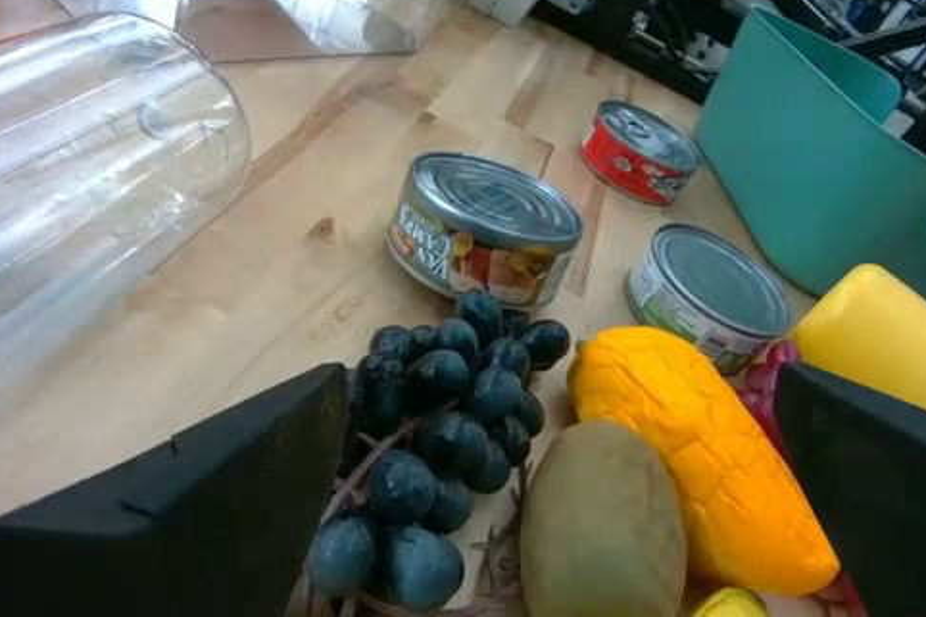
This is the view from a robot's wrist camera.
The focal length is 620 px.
Hit the kiwi sideways toward the nearest side edge of the frame. Which way is that, right or left?
Answer: right
If this photo were flipped horizontally, which side would the kiwi be on, left or right?
Answer: left
If you ran np.flipud on the photo, which side would the mango appear on, right or left?
Answer: right
